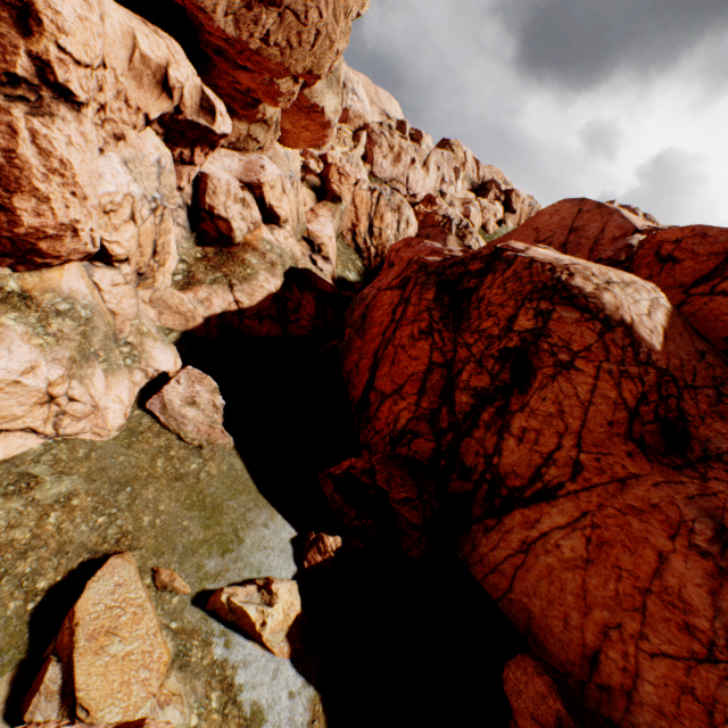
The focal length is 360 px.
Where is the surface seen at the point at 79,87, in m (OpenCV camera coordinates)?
(-7.06, -6.86, 9.02)

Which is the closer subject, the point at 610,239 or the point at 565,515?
the point at 565,515

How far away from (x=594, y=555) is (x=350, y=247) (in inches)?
1290

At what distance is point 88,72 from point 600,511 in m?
19.5

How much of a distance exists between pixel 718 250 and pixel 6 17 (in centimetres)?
2801

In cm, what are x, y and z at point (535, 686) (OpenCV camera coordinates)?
(442, 833, 940)

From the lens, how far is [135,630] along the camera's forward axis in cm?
800

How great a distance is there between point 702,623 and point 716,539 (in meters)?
2.41

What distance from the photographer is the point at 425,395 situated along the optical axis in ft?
51.6

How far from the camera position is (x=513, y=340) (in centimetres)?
1405

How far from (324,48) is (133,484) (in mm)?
19218

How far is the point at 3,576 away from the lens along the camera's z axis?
8086 mm

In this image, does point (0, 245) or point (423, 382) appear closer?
point (0, 245)

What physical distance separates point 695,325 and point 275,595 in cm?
2155

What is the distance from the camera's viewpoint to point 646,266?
2156 cm

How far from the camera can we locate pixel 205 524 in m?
11.2

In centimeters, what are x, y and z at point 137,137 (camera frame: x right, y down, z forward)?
(-802, -802, 1287)

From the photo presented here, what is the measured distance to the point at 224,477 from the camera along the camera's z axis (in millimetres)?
12812

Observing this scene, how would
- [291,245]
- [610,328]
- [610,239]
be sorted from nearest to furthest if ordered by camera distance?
[610,328], [291,245], [610,239]

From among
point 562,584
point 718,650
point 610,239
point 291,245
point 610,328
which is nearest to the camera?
point 718,650

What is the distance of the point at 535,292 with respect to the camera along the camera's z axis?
563 inches

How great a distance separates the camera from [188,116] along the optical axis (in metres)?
14.6

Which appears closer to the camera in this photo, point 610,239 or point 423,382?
point 423,382
